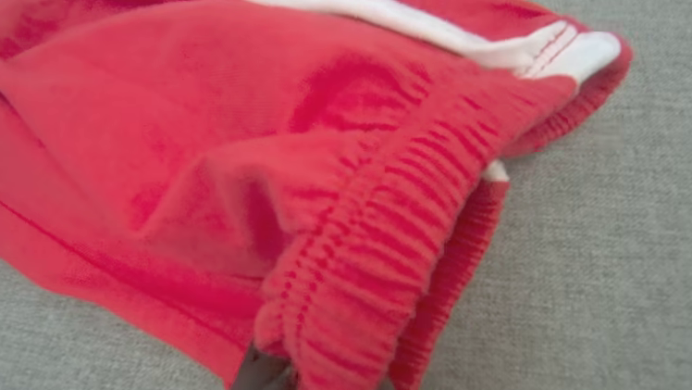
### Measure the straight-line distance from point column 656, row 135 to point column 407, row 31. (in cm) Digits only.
6.9

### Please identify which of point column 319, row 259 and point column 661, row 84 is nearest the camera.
point column 319, row 259

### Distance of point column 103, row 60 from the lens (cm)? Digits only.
13.1

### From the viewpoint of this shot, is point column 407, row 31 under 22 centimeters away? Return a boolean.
true

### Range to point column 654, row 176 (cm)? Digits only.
11.2

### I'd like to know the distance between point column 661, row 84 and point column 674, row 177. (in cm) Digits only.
3.1

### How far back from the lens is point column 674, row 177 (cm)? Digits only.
11.1

